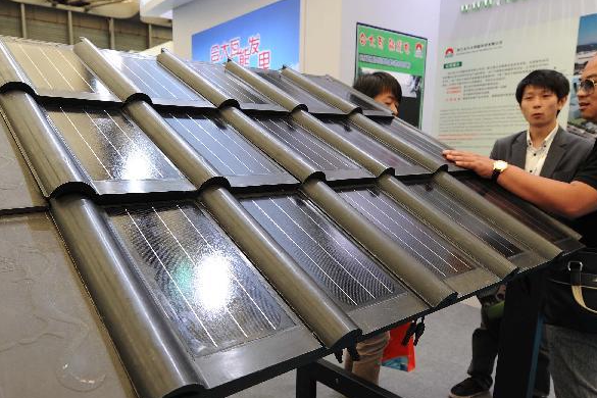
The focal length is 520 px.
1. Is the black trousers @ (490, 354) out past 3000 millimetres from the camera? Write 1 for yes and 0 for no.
0
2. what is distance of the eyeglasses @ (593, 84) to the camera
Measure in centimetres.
roughly 148 centimetres
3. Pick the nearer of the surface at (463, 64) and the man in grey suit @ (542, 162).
the man in grey suit @ (542, 162)
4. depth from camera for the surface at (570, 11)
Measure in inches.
roughly 109 inches
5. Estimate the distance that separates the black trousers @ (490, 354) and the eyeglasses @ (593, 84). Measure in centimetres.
roughly 135 centimetres
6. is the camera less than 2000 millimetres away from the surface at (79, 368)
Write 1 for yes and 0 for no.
1
